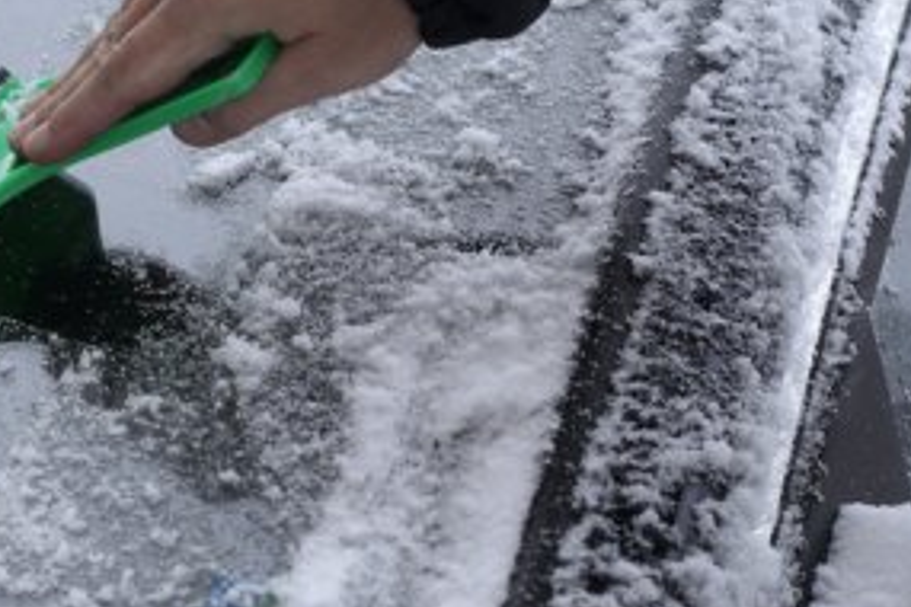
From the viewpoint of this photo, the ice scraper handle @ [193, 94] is 1.4 metres away.
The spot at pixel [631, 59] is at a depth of 1.5 metres.
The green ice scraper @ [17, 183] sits 1.4 metres from the camera.
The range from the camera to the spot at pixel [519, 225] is 1.4 metres.
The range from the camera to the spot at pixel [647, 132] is 1.4 metres.
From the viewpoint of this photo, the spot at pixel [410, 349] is 1.4 metres away.
